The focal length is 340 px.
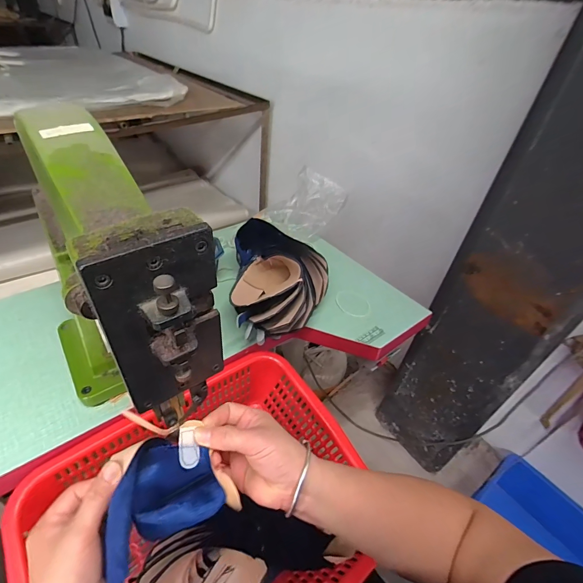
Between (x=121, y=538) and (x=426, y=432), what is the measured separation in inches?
37.05

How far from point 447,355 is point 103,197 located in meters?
0.85

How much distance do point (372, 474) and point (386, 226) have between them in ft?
3.34

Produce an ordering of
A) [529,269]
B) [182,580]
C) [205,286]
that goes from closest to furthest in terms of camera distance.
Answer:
[205,286] → [182,580] → [529,269]

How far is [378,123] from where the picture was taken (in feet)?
3.56

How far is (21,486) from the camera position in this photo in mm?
404

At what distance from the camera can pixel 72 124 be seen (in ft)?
0.97

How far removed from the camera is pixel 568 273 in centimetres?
58.4

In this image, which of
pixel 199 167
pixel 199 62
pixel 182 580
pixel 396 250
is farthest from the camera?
pixel 199 167

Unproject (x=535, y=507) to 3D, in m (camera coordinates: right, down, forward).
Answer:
(0.744, 0.661, 1.087)

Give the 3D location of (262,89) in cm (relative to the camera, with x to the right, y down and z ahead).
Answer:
(-12.6, -86.9, 141.7)

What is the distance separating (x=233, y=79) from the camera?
59.27 inches

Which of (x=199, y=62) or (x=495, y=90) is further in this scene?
(x=199, y=62)

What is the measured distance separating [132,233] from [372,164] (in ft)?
3.72

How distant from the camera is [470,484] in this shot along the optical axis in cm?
107.5

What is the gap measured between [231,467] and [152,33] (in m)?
2.50

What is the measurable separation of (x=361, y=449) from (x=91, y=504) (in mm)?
971

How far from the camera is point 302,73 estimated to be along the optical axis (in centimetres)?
123.0

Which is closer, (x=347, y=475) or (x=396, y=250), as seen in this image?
(x=347, y=475)

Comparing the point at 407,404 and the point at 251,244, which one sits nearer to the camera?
the point at 251,244

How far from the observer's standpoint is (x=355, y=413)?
1.16 meters

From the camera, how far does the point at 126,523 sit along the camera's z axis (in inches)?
10.65

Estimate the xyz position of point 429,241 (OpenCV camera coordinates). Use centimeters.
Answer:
(42.9, -15.8, 107.4)
